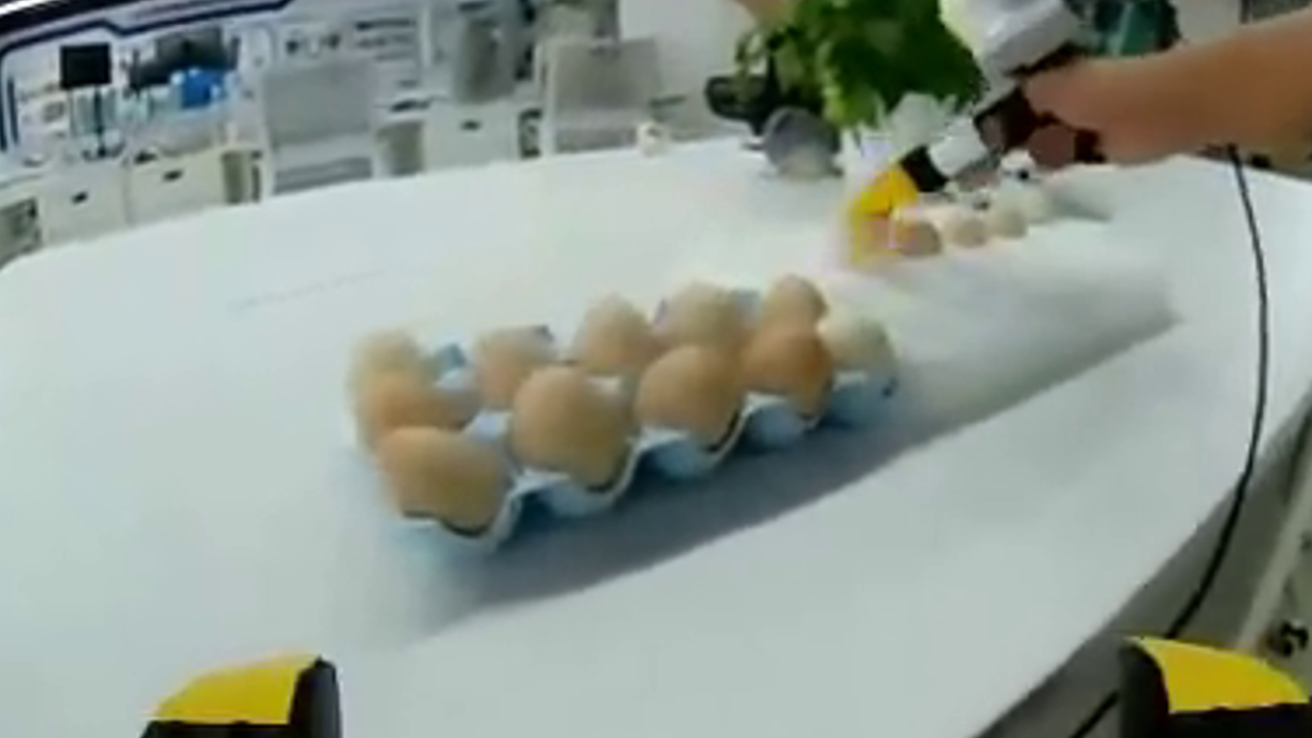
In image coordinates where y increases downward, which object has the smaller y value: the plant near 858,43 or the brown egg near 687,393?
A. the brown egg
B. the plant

B

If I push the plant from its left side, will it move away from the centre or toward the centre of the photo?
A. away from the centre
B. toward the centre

A

